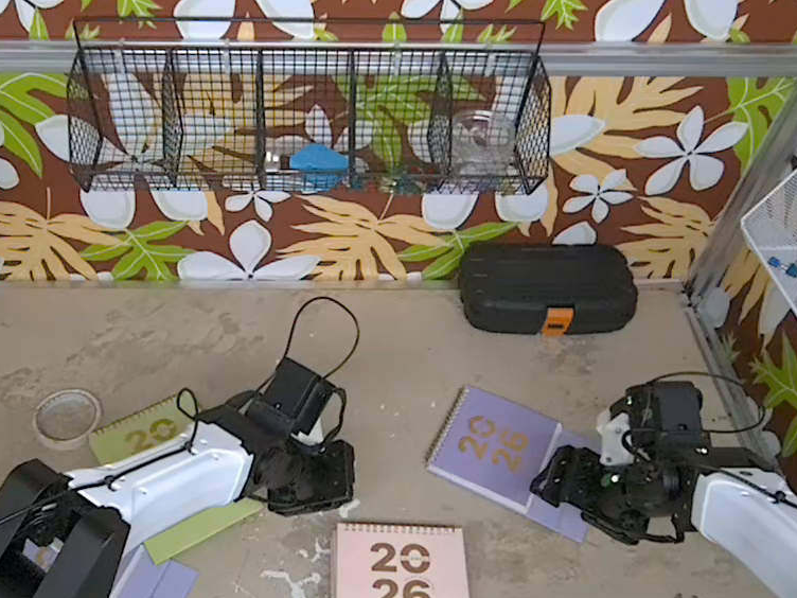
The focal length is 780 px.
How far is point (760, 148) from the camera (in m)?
1.07
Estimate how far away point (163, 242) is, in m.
1.22
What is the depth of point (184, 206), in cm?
116.9
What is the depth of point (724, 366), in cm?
119.4
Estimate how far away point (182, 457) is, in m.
0.62
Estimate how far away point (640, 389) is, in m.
0.76
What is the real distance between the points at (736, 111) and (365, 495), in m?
0.71
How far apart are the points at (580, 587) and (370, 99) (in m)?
0.65
